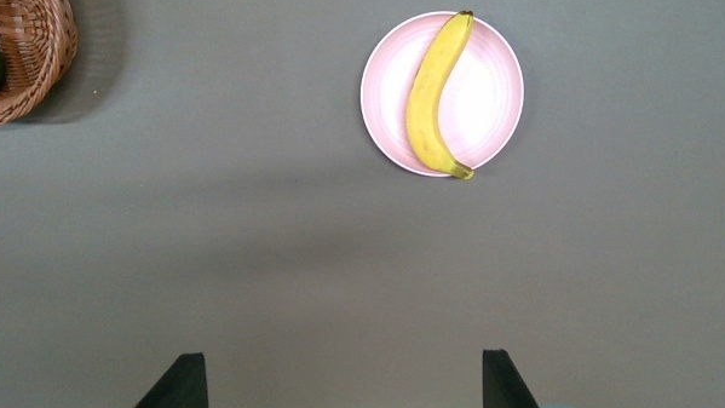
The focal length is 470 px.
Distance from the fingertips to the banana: 42.4 centimeters.
